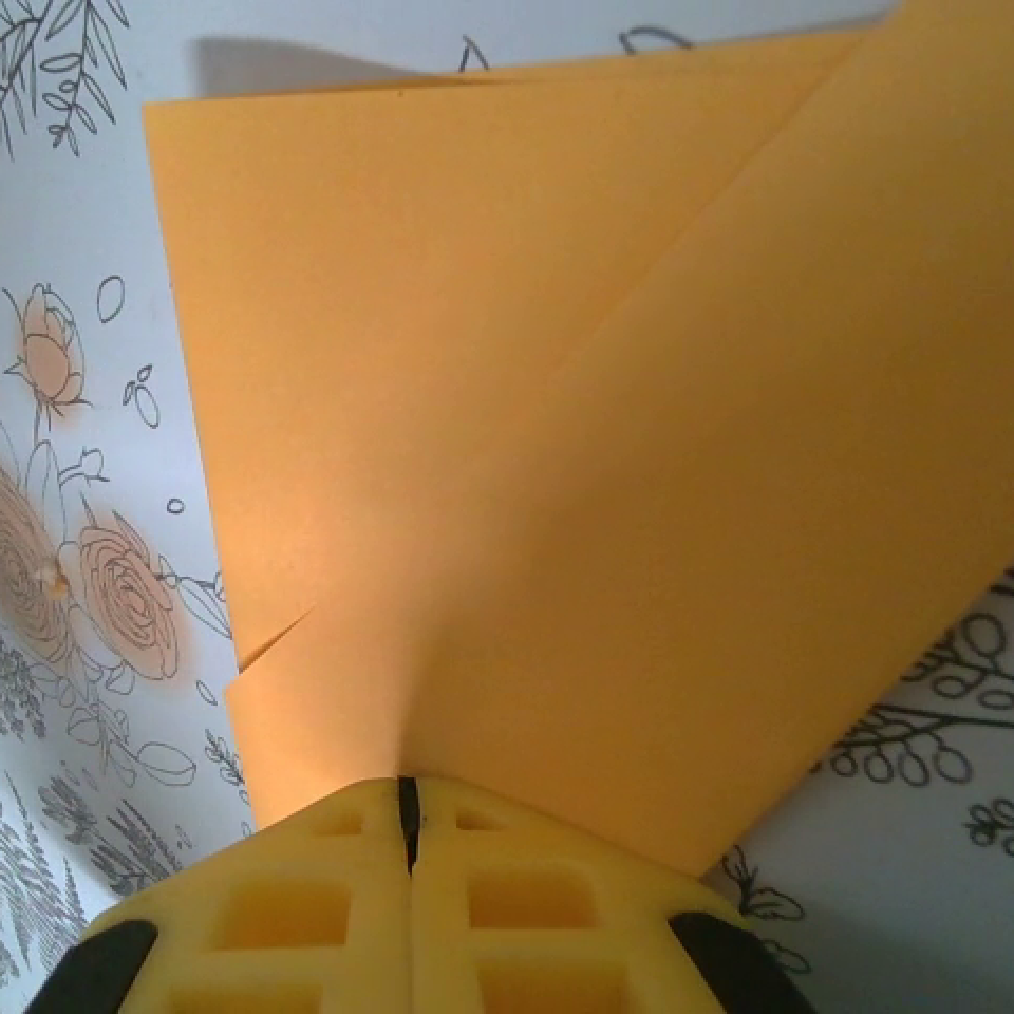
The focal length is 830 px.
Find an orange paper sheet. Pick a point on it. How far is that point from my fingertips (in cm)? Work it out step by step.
Where the fingertips would meet: at (411, 820), depth ≈ 9.3 cm
Orange paper sheet: at (617, 537), depth ≈ 6.3 cm
Ahead = object depth − fingertip depth = 6.3 − 9.3 = -3.0 cm
Right of the fingertips ≈ 1.5 cm
Down from the fingertips ≈ -3.3 cm
Total distance = √(ahead² + right² + down²) = √((-3.0)² + 1.5² + (-3.3)²) = 4.7 cm
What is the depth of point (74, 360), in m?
0.114
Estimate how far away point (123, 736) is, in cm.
14.9
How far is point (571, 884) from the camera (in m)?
0.070
